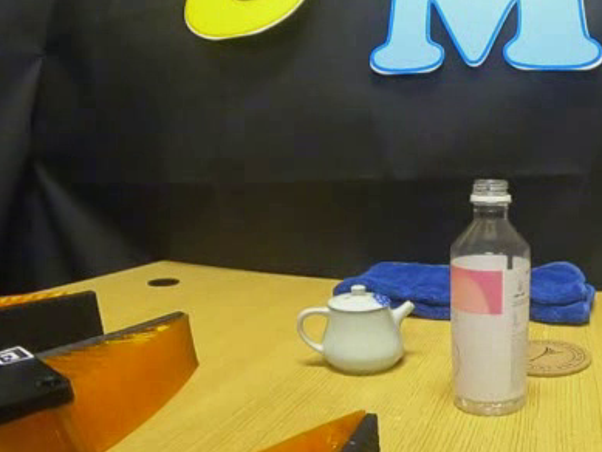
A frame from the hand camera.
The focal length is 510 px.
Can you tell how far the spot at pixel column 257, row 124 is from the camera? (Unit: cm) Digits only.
74.1
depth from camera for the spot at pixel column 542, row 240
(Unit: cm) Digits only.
59.1
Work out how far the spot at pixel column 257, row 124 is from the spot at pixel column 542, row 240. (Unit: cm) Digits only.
45.9
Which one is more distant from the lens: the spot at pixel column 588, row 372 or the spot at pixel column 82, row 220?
spot at pixel column 82, row 220
